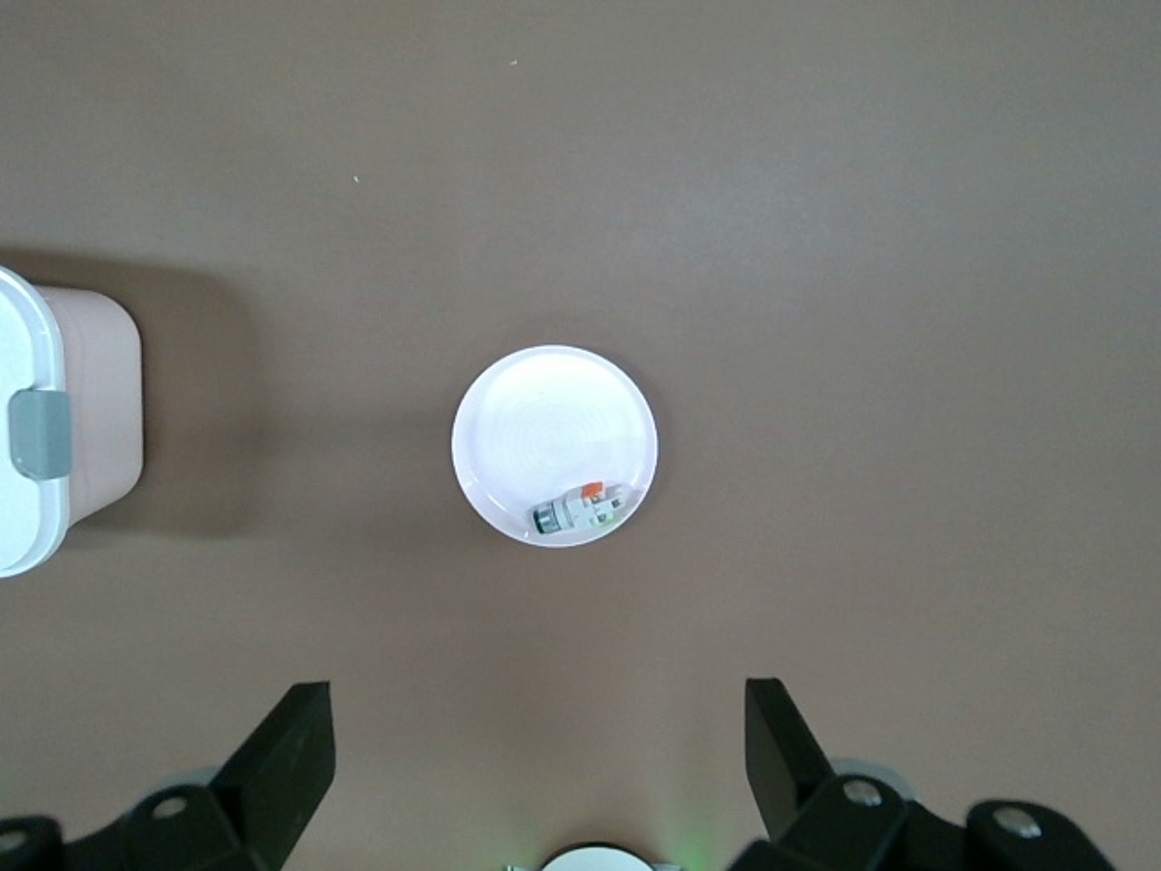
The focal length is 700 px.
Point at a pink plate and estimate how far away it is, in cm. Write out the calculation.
Pixel: (546, 416)
Edge pixels: (452, 446), (657, 446)
Apparent span = 657 - 452 = 205 px
True span: about 18.5 cm
Depth = focal length * true span / apparent span = 700 * 18.5 / 205 = 63.2 cm
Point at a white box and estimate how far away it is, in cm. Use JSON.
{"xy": [53, 427], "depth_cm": 50.3}
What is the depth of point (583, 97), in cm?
59.1
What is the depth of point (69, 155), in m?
0.615
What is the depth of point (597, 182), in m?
0.603
